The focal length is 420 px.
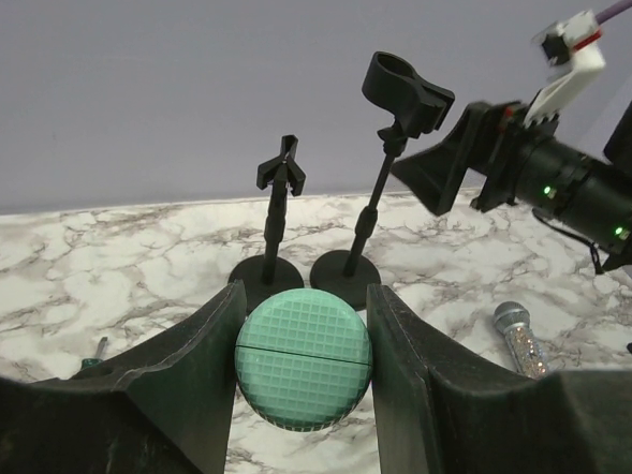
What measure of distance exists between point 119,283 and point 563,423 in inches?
24.33

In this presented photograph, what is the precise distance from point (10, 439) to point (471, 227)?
81.8 centimetres

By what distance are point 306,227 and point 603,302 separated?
0.535 m

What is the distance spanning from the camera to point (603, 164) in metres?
0.310

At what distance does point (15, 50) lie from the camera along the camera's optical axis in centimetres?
49.0

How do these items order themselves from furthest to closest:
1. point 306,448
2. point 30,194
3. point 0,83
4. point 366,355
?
point 30,194 → point 0,83 → point 306,448 → point 366,355

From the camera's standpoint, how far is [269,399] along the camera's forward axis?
106 millimetres

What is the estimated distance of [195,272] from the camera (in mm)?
613

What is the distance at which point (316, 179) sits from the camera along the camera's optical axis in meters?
0.764

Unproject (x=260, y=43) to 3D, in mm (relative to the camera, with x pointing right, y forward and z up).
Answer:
(-74, 560, 256)

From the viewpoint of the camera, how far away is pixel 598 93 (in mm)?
794

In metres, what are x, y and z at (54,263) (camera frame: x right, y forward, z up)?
(-0.359, 0.583, -0.036)

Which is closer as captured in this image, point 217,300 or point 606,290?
point 217,300

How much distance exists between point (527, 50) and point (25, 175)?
79.6 centimetres

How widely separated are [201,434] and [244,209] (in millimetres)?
640

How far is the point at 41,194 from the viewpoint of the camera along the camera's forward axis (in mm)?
632

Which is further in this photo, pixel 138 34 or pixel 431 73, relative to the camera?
pixel 431 73

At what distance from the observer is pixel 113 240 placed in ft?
2.057

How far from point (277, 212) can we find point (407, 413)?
42.0 cm

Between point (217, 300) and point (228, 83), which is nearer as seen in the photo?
point (217, 300)

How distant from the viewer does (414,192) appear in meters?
0.396

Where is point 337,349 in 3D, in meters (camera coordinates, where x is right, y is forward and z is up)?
(0.006, 0.109, -0.029)

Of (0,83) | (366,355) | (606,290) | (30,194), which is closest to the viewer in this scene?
(366,355)
